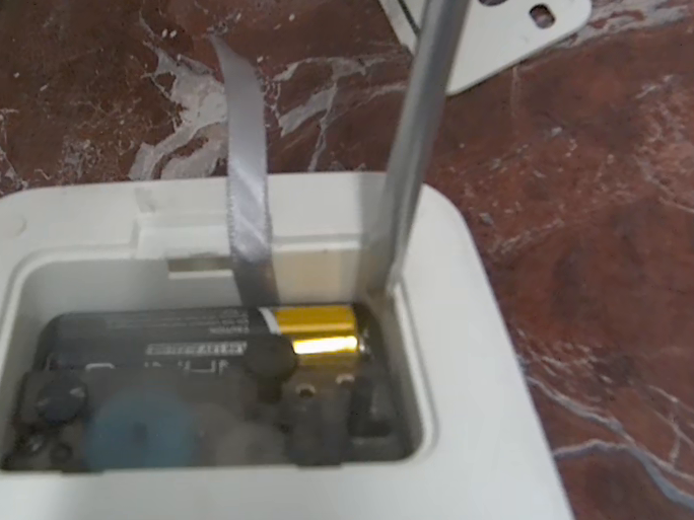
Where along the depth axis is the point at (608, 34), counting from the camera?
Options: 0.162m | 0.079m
0.162m
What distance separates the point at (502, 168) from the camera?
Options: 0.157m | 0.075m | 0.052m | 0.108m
0.157m
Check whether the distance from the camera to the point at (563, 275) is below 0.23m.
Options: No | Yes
Yes
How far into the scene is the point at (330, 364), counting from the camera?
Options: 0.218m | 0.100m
0.100m
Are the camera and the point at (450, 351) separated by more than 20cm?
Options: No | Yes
No
